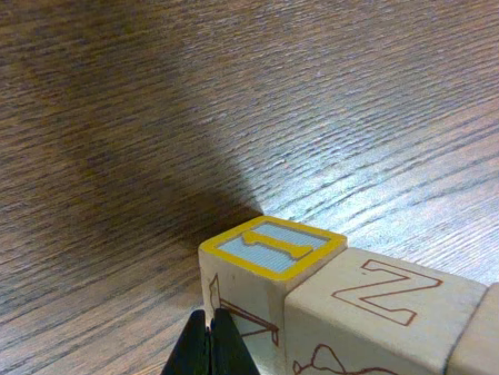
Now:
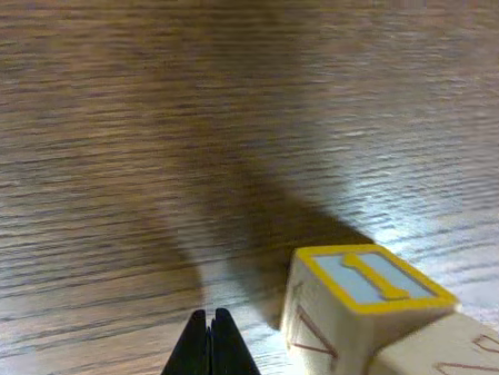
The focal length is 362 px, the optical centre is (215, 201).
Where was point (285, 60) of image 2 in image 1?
[110, 73]
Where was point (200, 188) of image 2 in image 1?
[70, 211]
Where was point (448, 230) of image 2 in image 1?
[329, 183]
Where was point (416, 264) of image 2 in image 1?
[310, 222]
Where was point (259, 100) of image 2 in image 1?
[99, 115]
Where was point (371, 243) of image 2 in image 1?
[260, 215]
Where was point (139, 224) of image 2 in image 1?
[20, 261]
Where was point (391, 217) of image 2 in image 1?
[271, 186]
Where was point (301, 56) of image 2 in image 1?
[125, 65]
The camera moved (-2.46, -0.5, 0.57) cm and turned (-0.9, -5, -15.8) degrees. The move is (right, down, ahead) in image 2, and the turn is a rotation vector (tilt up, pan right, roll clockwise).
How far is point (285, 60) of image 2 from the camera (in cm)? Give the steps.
In image 1: (110, 73)
Lens distortion: small
Without the rotation = (110, 73) rotated by (0.9, 5, 15.8) degrees = (181, 50)
Shift in x = 181 - 285 = -104 px
Pixels from centre = 181 - 215 = -34 px
Depth = (focal length · move right - pixels from centre · move ahead) / shift = (362 · (-2.46) - (-34) · 0.57) / (-104) = (-890.52 - (-19.38)) / (-104) = -871.14 / (-104) = 8.4 cm
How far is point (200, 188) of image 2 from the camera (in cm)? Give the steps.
In image 1: (70, 211)
Lens distortion: small
Without the rotation = (70, 211) rotated by (0.9, 5, 15.8) degrees = (108, 171)
Shift in x = 108 - 200 = -92 px
Pixels from centre = 108 - 215 = -107 px
Depth = (focal length · move right - pixels from centre · move ahead) / shift = (362 · (-2.46) - (-107) · 0.57) / (-92) = (-890.52 - (-60.99)) / (-92) = -829.53 / (-92) = 9.0 cm
